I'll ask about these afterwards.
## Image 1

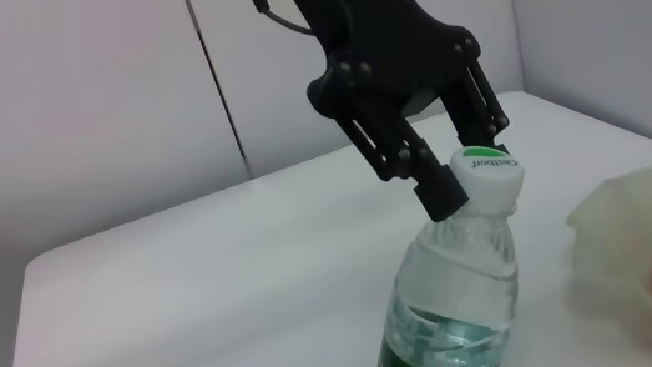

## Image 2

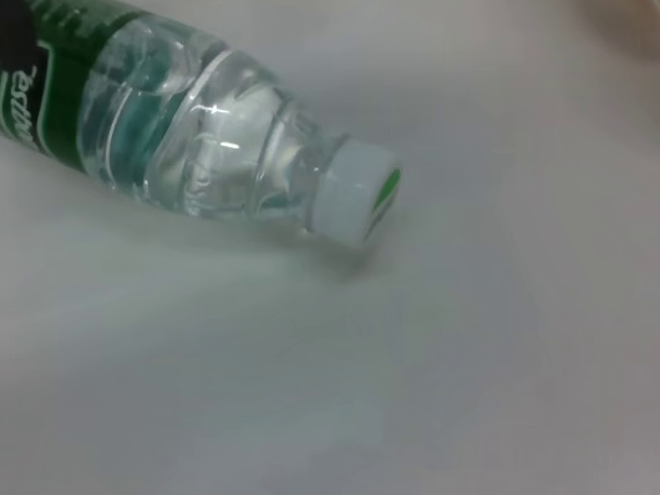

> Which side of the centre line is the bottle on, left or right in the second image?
Left
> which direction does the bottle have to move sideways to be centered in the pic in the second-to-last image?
Left
